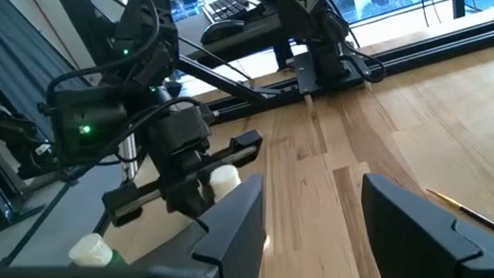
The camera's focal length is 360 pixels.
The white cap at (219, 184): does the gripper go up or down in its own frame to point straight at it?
down

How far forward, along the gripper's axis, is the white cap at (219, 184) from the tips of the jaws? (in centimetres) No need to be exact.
roughly 23 cm

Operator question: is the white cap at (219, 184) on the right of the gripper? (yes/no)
no

